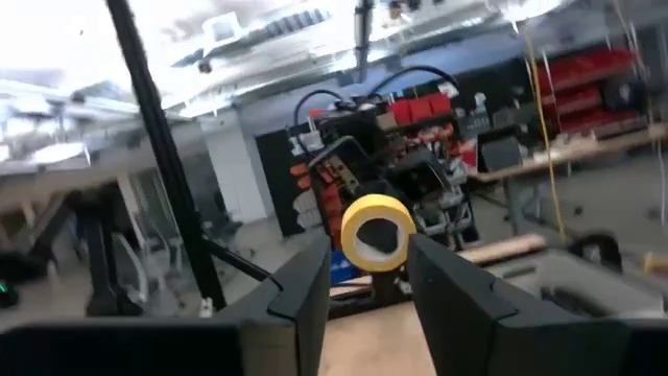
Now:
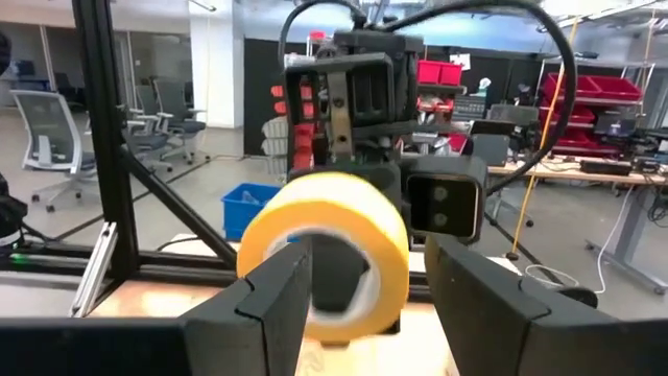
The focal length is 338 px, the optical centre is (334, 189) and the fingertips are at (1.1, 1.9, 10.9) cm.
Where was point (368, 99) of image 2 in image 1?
[360, 152]
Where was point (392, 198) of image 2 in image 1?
[390, 194]
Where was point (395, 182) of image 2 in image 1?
[387, 186]
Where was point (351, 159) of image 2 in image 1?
[361, 187]
